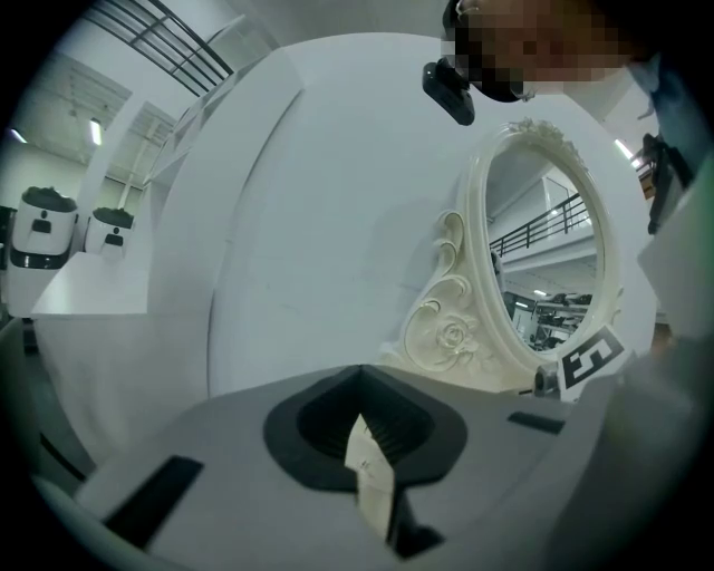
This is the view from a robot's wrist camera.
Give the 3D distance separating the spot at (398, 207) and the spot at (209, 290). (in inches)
25.9
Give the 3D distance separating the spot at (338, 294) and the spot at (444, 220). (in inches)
10.7
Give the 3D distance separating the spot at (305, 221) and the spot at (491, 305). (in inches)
18.3
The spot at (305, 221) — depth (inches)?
16.8
